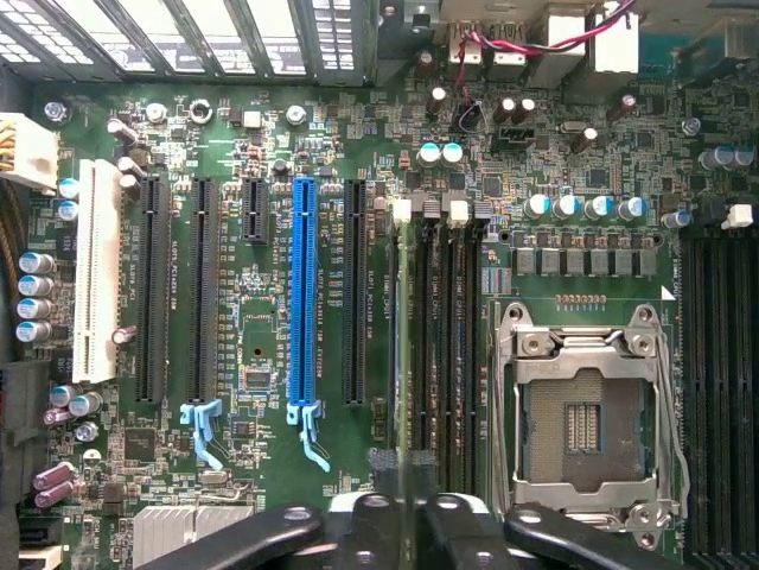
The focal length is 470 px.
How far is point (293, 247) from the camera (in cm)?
18.7
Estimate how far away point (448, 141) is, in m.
0.200
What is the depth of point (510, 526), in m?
0.089
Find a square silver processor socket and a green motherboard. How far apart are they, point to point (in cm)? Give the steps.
Square silver processor socket: pixel (586, 410), depth ≈ 19.4 cm
Green motherboard: pixel (256, 321), depth ≈ 19.4 cm
Difference in the image plane ≈ 14.2 cm
Depth difference = 19.4 - 19.4 = 0.0 cm
Total distance = √(difference in the image plane² + depth difference²) = √(14.2² + 0.0²) = 14.2 cm
